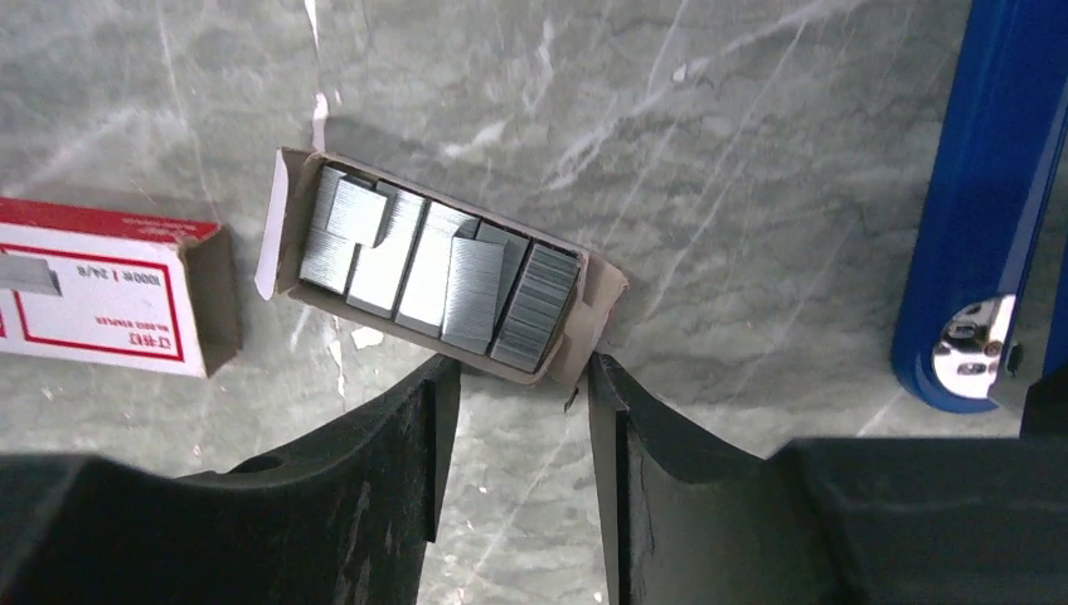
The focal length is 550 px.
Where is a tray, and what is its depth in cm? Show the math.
Location: (280, 214)
Edges: (267, 215), (602, 327)
Size in the image = sqrt((602 - 267)**2 + (327 - 215)**2) = 353 px
Real size ~ 8.7 cm
Depth = focal length * real size / size in the image = 550 * 8.7 / 353 = 13.6 cm
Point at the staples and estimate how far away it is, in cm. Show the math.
Location: (441, 271)
Edges: (419, 319), (447, 208)
Size in the image = sqrt((447 - 419)**2 + (319 - 208)**2) = 114 px
Real size ~ 3.1 cm
Depth = focal length * real size / size in the image = 550 * 3.1 / 114 = 15.0 cm
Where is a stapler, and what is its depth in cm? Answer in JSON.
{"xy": [982, 189], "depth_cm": 12.2}
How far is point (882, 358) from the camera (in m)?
0.147
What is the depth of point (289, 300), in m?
0.150
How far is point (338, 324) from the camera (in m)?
0.152
